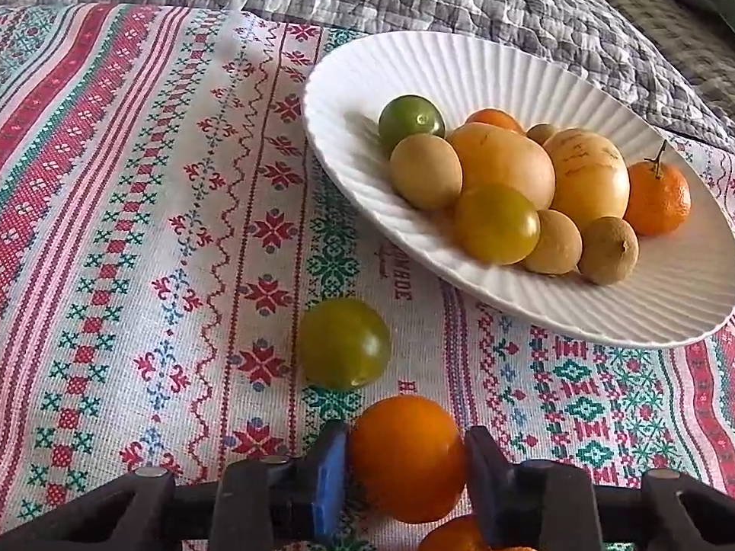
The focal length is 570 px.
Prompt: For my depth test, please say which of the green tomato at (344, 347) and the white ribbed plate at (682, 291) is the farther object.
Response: The white ribbed plate.

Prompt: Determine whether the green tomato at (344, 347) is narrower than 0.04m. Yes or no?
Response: Yes.

